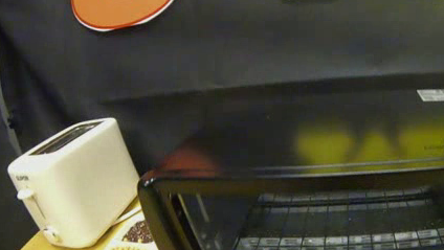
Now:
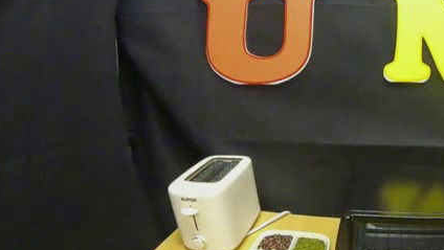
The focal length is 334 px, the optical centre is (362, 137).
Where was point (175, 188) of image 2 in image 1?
[13, 166]
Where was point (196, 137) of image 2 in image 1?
[68, 105]
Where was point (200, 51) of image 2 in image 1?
[66, 4]
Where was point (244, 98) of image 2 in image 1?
[114, 48]
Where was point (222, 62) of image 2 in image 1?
[87, 9]
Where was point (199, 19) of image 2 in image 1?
out of view
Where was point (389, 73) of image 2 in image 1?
out of view
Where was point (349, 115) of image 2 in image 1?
[237, 49]
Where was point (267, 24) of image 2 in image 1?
out of view
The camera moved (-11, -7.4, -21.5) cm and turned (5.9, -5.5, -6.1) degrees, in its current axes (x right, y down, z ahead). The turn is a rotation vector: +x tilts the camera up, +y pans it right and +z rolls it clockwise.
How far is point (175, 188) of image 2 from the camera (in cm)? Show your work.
Same point in image 1: (13, 166)
Lens distortion: too large to triangulate
Estimated depth ≈ 50.2 cm
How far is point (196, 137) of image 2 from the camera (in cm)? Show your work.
Same point in image 1: (68, 105)
Lens distortion: too large to triangulate
Estimated depth ≈ 73.8 cm
